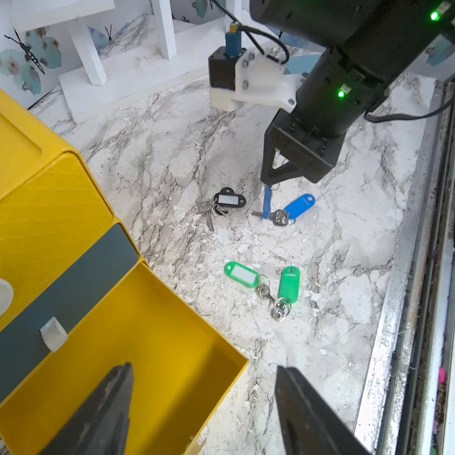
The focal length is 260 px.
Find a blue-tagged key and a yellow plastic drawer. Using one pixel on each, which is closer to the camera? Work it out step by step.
Blue-tagged key: pixel (302, 204), depth ≈ 35.3 cm
Yellow plastic drawer: pixel (143, 329), depth ≈ 30.8 cm
Depths: 30.8 < 35.3
Closer: yellow plastic drawer
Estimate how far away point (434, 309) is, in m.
0.297
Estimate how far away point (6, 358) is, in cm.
18.6
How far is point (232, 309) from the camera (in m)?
0.314
